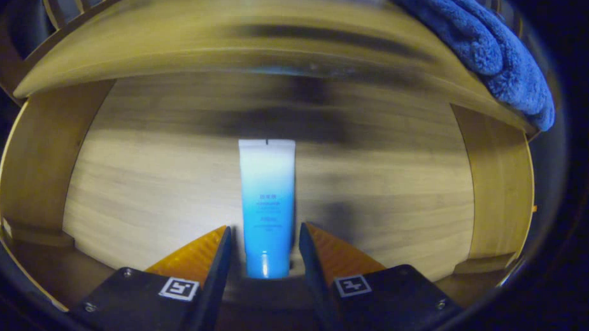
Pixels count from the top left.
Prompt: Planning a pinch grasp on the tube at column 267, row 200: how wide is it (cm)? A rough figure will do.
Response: Roughly 4 cm

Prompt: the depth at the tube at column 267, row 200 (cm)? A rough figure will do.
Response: Roughly 14 cm

